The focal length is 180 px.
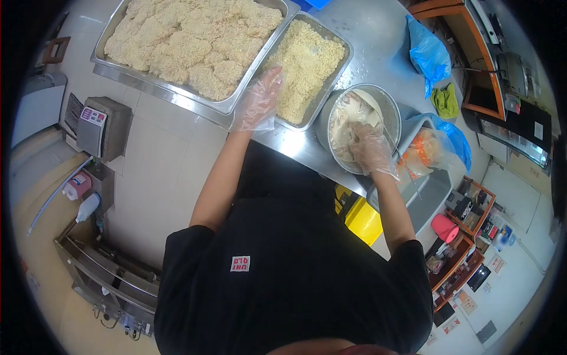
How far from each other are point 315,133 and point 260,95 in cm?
22.6

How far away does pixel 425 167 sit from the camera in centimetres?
51.2

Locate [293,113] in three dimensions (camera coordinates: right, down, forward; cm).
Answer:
(1.2, -17.8, 46.9)

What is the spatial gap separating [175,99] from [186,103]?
0.039 m

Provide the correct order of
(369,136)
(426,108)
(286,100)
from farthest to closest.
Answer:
(426,108) → (286,100) → (369,136)

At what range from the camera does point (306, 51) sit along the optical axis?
1.354ft

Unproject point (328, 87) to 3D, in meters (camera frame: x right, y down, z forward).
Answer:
(0.106, -0.249, 0.436)

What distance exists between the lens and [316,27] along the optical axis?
359mm

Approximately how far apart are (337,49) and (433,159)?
0.488m

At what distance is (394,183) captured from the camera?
379 mm

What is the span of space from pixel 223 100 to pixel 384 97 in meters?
0.407

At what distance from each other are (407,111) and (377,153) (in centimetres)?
37.3

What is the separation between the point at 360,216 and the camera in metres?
1.127

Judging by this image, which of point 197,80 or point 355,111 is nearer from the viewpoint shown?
point 197,80

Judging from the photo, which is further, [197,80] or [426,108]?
[426,108]

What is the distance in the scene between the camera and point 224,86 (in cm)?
34.9

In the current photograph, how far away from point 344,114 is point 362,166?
15.1 cm

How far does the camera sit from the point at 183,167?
1368 millimetres

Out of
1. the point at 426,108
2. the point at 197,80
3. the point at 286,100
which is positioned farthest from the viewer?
the point at 426,108

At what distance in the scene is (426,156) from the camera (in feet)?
1.627

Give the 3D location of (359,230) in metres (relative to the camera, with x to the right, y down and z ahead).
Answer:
(0.481, 0.342, 1.144)

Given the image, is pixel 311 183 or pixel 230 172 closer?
pixel 230 172

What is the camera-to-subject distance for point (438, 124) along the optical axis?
1.470 ft
